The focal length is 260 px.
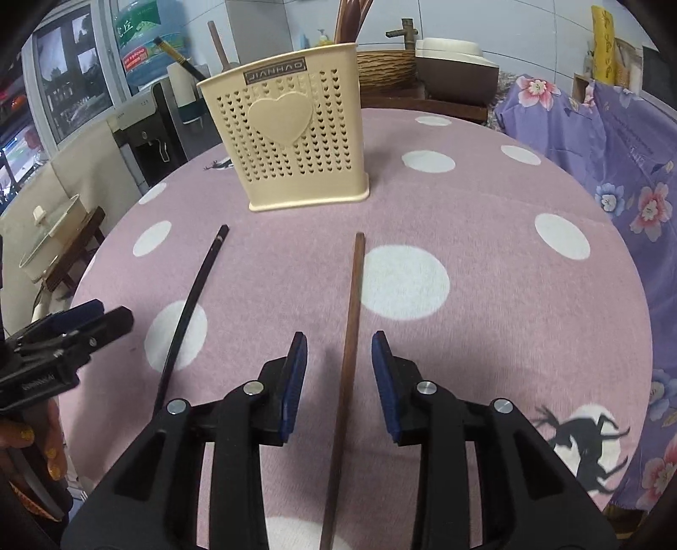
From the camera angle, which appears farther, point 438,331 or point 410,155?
point 410,155

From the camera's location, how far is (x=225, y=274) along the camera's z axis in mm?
215

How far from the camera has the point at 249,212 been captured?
10.86 inches

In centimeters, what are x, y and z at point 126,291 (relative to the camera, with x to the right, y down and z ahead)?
(-24.4, 2.1, 22.5)

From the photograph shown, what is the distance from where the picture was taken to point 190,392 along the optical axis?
0.145 metres

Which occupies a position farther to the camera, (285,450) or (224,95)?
(224,95)

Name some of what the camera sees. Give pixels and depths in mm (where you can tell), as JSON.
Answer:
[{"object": "cream perforated utensil holder", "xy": [291, 140], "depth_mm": 208}, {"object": "black chopstick", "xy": [192, 296], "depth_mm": 198}, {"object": "purple floral cloth", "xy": [613, 140]}, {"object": "brown chopstick", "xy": [353, 305], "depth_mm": 177}]

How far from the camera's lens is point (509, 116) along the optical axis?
0.479 metres

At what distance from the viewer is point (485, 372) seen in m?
0.130

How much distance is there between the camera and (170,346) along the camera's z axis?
16.7cm

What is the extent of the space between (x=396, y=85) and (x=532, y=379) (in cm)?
83.9

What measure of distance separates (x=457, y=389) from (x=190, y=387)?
0.173 metres

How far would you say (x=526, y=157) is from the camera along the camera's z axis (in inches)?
11.83

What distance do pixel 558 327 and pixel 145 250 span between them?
438mm

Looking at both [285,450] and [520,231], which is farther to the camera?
[520,231]

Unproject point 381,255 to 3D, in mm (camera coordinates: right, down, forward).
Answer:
(33, -14, 204)

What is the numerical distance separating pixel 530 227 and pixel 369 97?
62.0 centimetres

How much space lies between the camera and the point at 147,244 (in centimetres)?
27.8
